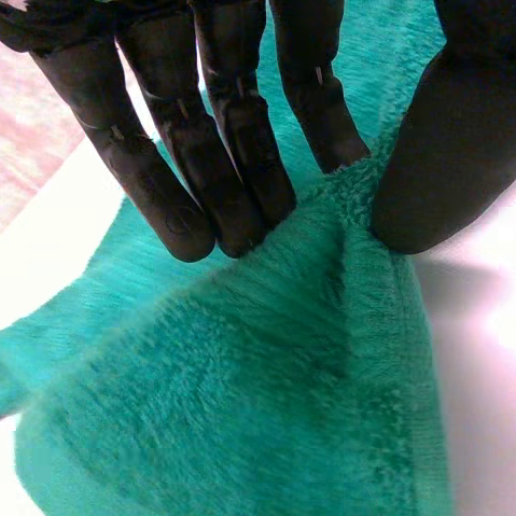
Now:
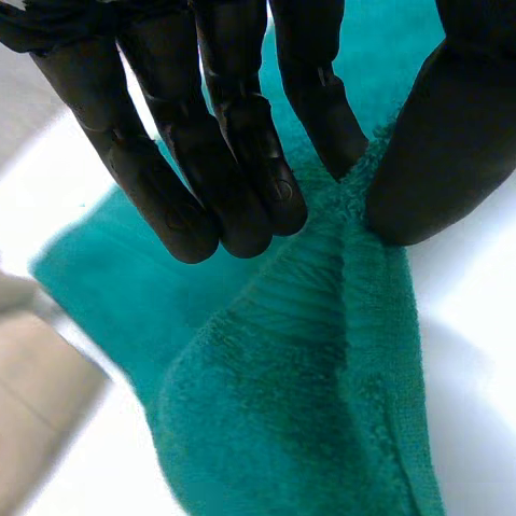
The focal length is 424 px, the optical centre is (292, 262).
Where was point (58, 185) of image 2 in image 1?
out of view
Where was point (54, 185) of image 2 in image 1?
out of view
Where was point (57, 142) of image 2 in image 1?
[2, 257]
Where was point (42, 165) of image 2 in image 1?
out of view
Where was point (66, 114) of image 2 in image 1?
[17, 224]
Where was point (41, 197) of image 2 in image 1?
out of view
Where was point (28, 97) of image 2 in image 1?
out of view
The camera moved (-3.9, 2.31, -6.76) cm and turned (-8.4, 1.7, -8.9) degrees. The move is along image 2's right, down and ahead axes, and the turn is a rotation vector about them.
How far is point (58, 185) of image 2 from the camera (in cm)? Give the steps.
In image 1: out of view, so can't triangulate
Depth by eye ≈ 43.5 cm
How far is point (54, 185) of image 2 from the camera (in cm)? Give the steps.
In image 1: out of view, so can't triangulate
Depth by eye ≈ 44.1 cm
